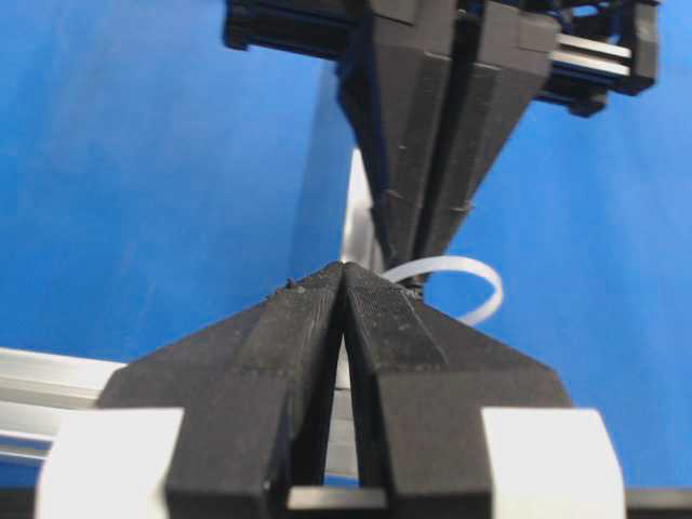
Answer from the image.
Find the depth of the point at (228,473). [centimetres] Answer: ~6.2 cm
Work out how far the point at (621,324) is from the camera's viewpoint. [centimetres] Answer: ~29.6 cm
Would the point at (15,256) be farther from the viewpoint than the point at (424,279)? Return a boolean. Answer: True
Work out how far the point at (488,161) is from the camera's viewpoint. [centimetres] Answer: ~21.1 cm
